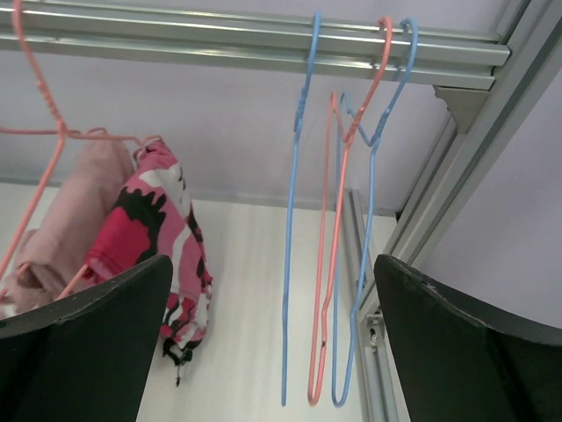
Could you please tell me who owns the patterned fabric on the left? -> I'm sorry, but I can't tell who owns it from the photo.
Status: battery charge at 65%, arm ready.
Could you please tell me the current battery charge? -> The battery charge is at 65%.
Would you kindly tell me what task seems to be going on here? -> It looks like the gripper is being used to handle hangers or clothes on a rack.
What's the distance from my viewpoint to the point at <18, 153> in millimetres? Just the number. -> 751
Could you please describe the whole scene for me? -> Thin blue and pinkish-red hangers hang from a silver metal rail in front of a plain, pale wall. On the left, a pinkish hanger is in view near some bunched fabric, part of it bright pink with black and white patches. Two dark gripper fingers reach in from the lower left and lower right.
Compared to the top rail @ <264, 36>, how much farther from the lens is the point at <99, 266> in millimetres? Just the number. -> 109
